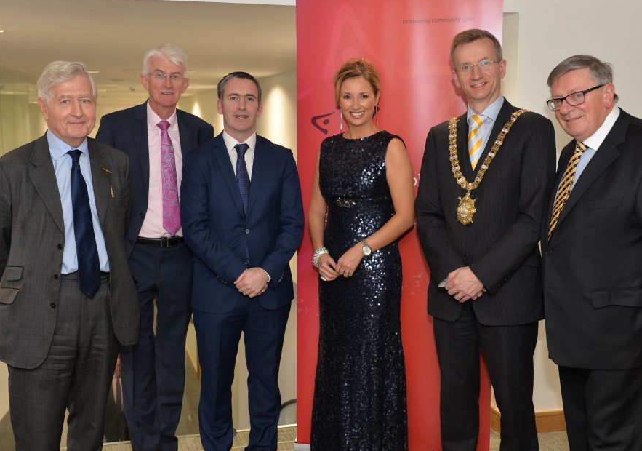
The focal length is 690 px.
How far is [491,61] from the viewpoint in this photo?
292 centimetres

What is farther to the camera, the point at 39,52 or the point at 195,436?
the point at 39,52

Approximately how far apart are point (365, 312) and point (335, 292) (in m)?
0.17

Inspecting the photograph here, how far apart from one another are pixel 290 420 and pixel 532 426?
3.18 metres

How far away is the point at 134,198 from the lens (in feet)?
10.1

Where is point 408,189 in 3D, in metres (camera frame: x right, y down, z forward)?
(0.39, -0.16, 3.09)

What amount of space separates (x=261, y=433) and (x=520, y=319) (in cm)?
132

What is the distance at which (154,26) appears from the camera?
5202mm

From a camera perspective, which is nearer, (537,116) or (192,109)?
(537,116)

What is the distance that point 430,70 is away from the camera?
3.33m

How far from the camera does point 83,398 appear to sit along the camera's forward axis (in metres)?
2.64

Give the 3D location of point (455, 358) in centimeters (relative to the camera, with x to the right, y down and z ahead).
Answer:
(59, 59, 303)

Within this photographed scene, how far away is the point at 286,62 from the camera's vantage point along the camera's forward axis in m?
8.70

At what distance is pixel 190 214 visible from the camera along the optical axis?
305 cm

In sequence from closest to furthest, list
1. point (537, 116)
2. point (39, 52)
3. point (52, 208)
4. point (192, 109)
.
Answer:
1. point (52, 208)
2. point (537, 116)
3. point (39, 52)
4. point (192, 109)

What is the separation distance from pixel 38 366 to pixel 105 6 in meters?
2.50

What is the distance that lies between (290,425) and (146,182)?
73.4 inches

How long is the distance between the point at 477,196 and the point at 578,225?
0.53 m

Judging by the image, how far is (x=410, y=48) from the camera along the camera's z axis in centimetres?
334

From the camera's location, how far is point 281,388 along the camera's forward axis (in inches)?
261

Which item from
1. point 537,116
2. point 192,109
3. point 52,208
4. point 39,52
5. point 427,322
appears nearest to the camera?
point 52,208

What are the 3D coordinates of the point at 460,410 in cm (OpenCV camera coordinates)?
(63, 83, 309)
